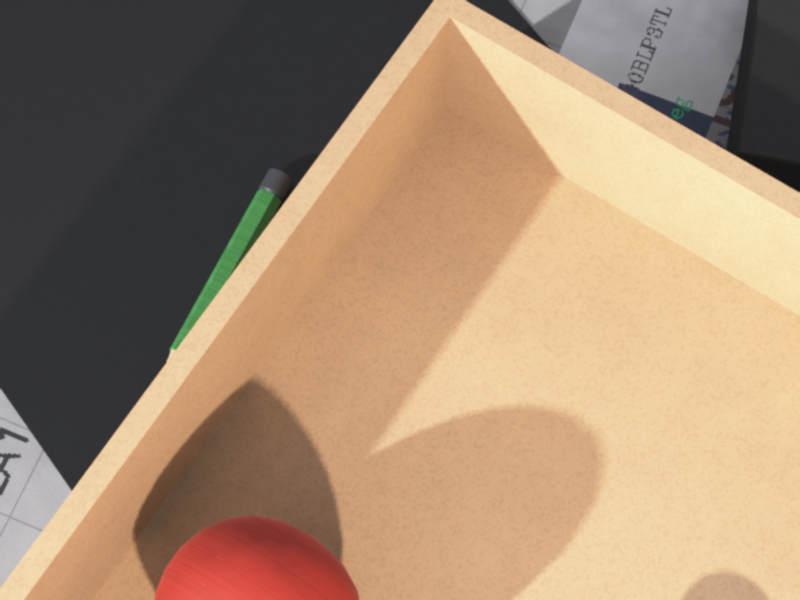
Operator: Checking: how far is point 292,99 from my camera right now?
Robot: around 26.2 in
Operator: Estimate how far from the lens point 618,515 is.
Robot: around 23.9 in
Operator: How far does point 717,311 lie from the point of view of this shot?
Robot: around 24.9 in
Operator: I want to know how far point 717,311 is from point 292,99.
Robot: around 7.3 in
